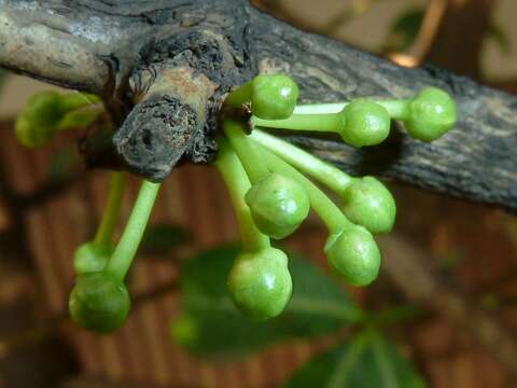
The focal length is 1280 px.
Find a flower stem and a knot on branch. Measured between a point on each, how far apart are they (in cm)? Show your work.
Flower stem: pixel (337, 107), depth ≈ 11.3 cm
Knot on branch: pixel (178, 100), depth ≈ 9.8 cm
Difference in the image plane ≈ 1.3 cm
Depth difference = 11.3 - 9.8 = 1.5 cm
Straight-line distance = √(difference in the image plane² + depth difference²) = √(1.3² + 1.5²) = 2.0 cm
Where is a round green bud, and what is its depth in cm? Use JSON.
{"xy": [261, 283], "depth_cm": 10.4}
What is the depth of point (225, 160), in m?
0.107
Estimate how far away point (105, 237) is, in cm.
12.0
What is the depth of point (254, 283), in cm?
10.4
